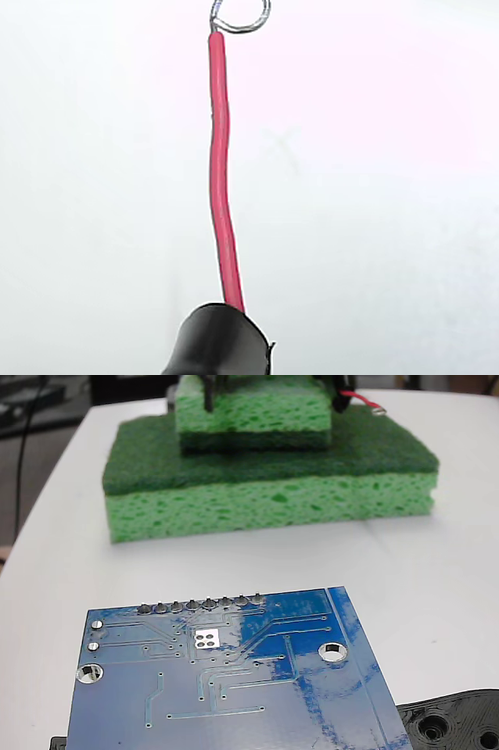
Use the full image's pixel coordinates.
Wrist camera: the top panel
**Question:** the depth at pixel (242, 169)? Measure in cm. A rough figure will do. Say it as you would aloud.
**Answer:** Twenty-five centimetres.

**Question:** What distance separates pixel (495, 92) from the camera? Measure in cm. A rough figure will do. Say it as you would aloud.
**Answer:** Twenty-six centimetres.

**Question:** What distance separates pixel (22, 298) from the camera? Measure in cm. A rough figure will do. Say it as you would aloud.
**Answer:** Twenty-five centimetres.

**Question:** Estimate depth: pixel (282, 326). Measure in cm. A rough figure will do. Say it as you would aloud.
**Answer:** Twenty-four centimetres.

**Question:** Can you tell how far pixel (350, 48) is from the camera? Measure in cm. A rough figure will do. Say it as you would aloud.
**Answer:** Twenty-seven centimetres.

